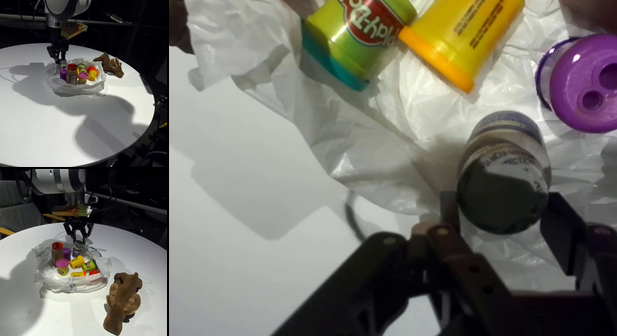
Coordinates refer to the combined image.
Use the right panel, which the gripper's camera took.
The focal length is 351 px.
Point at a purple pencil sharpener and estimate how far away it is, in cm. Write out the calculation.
Pixel: (596, 82)
Edge pixels: (586, 37), (607, 132)
Size in pixels = √((607 - 586)² + (132 - 37)²) = 97 px
Actual size ≈ 4.5 cm
Depth = focal length · actual size / size in pixels = 351 · 4.5 / 97 = 16.3 cm
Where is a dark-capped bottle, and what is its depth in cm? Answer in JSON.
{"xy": [504, 176], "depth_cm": 14.4}
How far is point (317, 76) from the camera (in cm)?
16.9
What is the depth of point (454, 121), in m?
0.229
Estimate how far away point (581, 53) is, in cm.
15.8
